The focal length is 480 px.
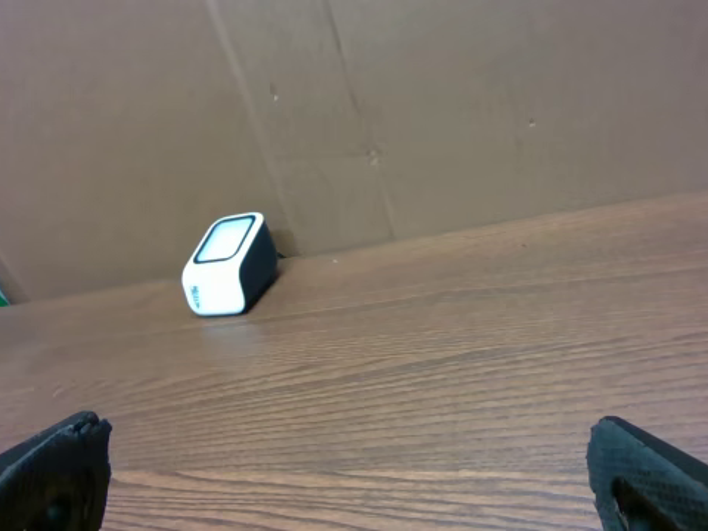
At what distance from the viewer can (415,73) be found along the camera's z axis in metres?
0.546

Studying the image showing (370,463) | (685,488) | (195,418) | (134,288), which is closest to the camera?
(685,488)

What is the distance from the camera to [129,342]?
612 mm

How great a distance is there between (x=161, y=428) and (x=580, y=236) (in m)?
0.461

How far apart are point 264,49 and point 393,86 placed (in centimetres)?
16.3

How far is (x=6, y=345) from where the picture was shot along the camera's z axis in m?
0.731

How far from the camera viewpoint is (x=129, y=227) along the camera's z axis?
0.783 metres

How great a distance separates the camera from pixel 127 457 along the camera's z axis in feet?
1.334

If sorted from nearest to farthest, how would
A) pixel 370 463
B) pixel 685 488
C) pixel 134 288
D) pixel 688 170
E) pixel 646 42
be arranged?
pixel 685 488, pixel 370 463, pixel 646 42, pixel 688 170, pixel 134 288

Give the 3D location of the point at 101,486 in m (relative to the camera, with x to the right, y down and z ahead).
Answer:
(-0.050, 0.043, 0.094)

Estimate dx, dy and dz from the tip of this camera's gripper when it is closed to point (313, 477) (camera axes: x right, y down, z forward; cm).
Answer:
(-2.9, 11.1, 23.4)

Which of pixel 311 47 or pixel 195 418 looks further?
pixel 311 47

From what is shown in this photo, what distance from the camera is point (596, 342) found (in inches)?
14.29

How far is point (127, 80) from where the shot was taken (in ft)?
2.132

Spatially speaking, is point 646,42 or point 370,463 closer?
point 370,463

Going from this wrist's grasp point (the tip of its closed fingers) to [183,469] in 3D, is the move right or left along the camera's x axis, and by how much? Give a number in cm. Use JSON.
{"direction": "left", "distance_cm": 13.4}

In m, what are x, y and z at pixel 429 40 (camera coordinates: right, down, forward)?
(0.084, -0.249, 0.526)

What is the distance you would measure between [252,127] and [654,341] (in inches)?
20.21

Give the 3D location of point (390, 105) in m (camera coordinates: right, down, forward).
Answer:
(0.044, -0.192, 0.572)

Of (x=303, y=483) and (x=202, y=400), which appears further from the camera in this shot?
(x=202, y=400)

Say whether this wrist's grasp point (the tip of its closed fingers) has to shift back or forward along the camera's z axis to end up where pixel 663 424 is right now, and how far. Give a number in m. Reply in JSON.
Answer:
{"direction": "forward", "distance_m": 0.190}

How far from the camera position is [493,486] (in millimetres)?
283

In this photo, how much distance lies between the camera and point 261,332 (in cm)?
53.3

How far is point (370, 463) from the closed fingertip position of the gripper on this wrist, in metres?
0.251

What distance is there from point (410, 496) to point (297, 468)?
3.52 inches

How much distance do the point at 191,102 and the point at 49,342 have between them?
40.1cm

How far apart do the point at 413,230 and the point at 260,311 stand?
0.228 m
